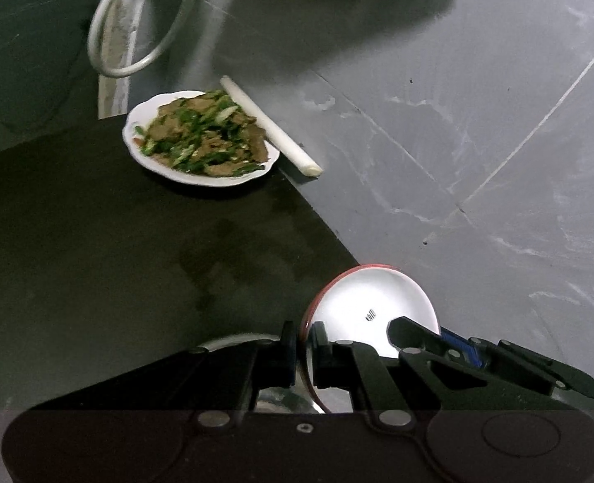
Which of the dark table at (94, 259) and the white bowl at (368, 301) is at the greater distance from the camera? Checking the dark table at (94, 259) against the white bowl at (368, 301), the farther from the camera turns out to be the dark table.
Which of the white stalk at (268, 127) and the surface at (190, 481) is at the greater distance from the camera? Checking the white stalk at (268, 127) against the surface at (190, 481), the farther from the camera turns out to be the white stalk at (268, 127).
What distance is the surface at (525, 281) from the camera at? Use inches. Along the camera's viewing axis, the surface at (525, 281) is 9.3 in out.
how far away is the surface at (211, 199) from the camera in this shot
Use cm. The distance between the lens and the surface at (211, 199) is 34.2 cm.
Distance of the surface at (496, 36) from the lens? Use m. In camera coordinates, the surface at (496, 36) has a depth of 0.180 m.
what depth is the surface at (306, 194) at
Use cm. Along the camera's viewing axis, the surface at (306, 194) is 40.6 cm out.
